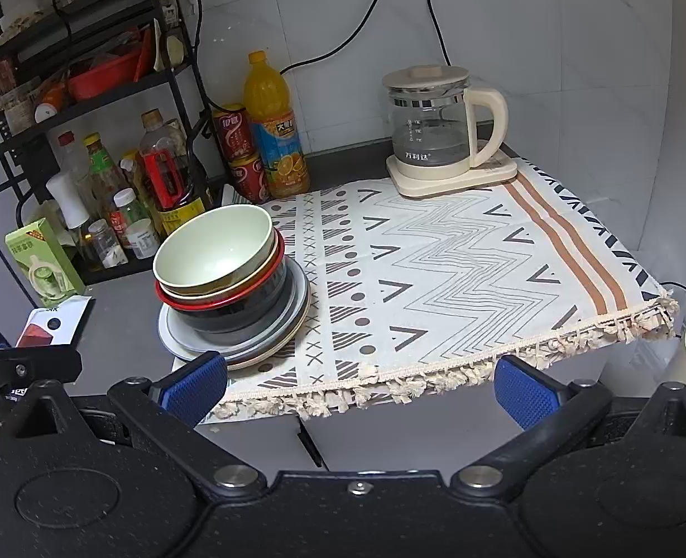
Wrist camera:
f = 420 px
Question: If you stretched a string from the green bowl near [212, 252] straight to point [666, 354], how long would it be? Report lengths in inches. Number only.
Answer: 43.0

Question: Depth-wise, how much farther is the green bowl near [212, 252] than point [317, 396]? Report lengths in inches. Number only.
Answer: 2.7

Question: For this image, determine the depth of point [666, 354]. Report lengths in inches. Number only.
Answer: 33.0

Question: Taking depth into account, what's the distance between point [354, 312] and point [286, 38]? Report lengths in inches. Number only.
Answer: 20.2

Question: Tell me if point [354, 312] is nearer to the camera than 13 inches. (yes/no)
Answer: No.

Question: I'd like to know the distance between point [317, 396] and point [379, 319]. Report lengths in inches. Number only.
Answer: 4.7

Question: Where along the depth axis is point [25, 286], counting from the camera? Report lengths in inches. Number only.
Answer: 37.1

